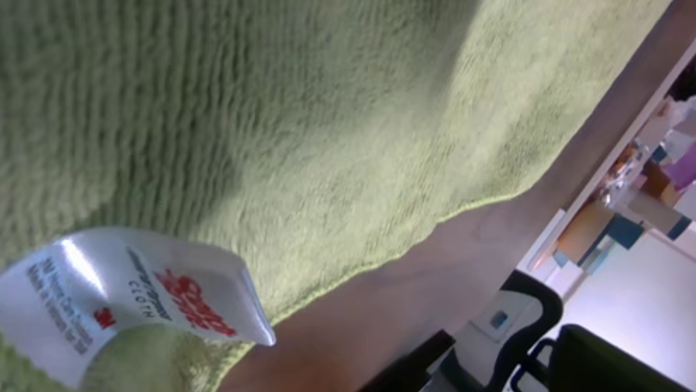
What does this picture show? A green cloth with a shiny printed label lies on a brownish surface, with black gripper-like parts at the lower edge and a cluttered, blurry room in the background.
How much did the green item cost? The photo doesn't show its price, so I can't tell.
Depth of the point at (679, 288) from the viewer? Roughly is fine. About 2874 millimeters
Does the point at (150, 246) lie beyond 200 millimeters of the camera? No
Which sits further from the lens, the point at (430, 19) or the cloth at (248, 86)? The point at (430, 19)
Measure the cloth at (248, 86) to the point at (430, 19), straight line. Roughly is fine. About 51 millimeters
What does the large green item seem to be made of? It seems to be made of a soft, ribbed fabric, probably microfiber.
